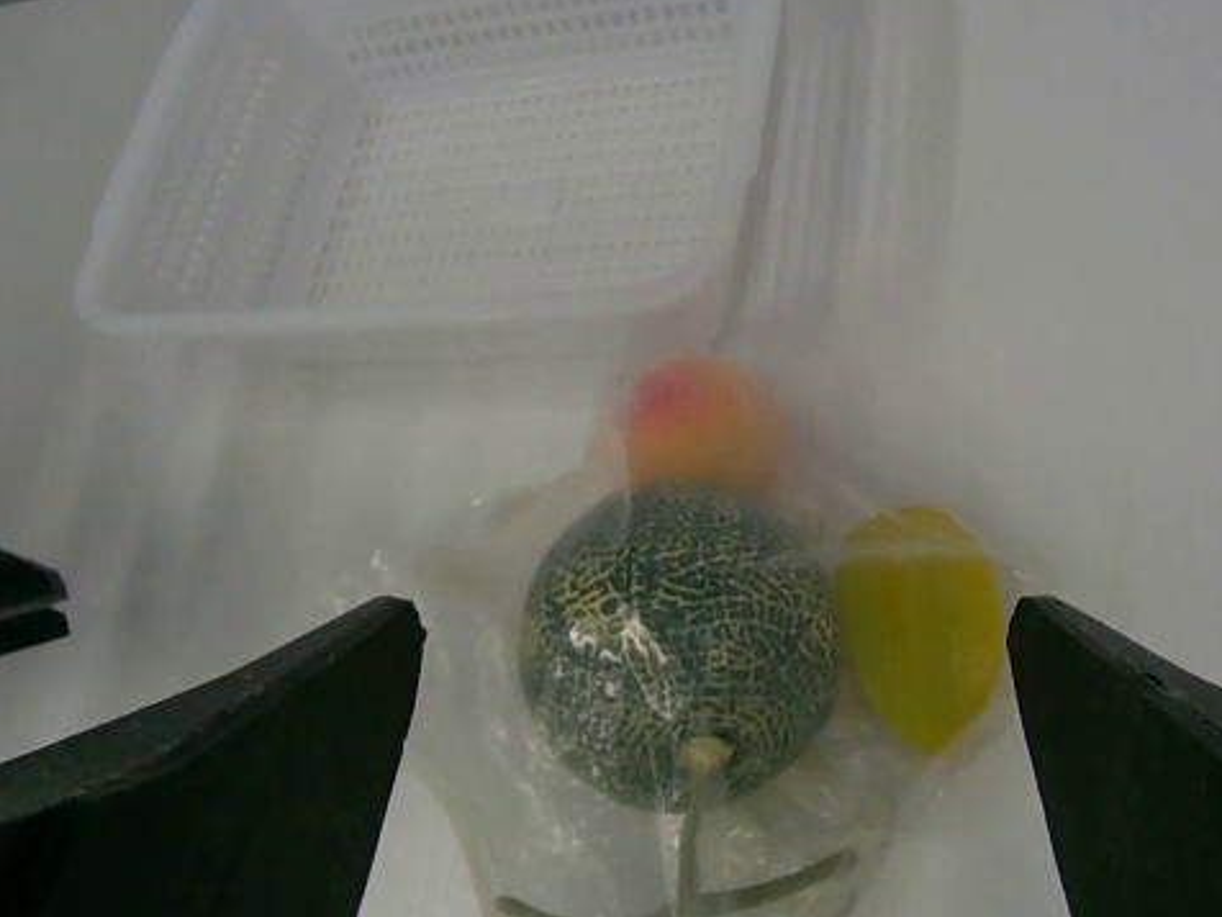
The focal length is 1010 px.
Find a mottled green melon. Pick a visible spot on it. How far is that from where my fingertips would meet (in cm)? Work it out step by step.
Where the fingertips would meet: pixel (711, 612), depth: about 14.9 cm
Mottled green melon: pixel (676, 607), depth: about 33.2 cm
Ahead = object depth - fingertip depth = 33.2 - 14.9 = 18.3 cm
Right of the fingertips: about -1.6 cm
Down from the fingertips: about 2.3 cm
Total distance = sqrt(ahead^2 + right^2 + down^2) = sqrt(18.3^2 + (-1.6)^2 + 2.3^2) = 18.5 cm
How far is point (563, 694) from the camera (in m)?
0.340
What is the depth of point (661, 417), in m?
0.422
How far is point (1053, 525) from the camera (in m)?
0.418
